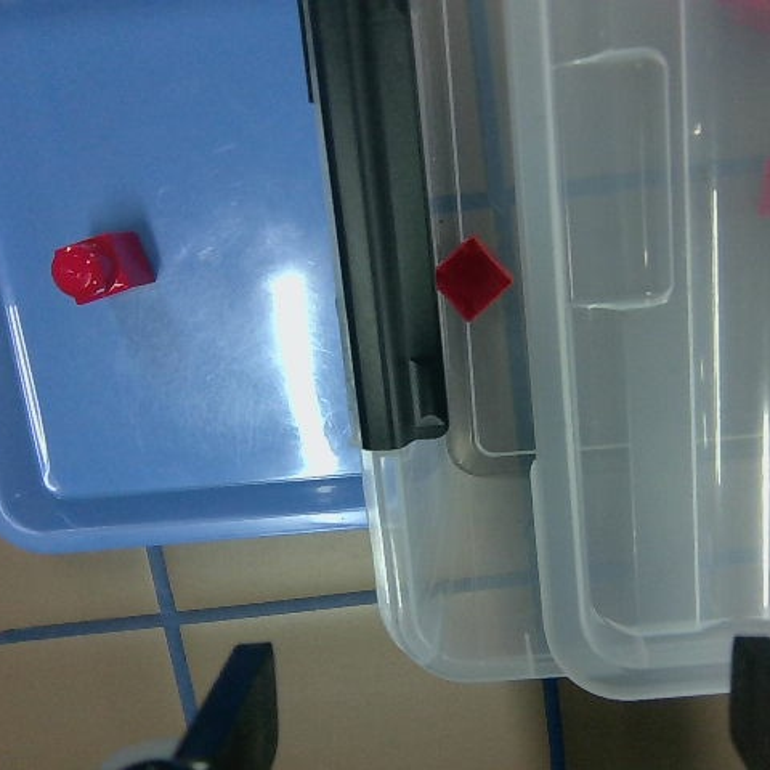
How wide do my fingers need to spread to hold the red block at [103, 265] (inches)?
The true width of the red block at [103, 265] is 1.2 inches.
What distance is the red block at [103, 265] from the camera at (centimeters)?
The distance from the camera to the red block at [103, 265] is 38.4 centimeters.
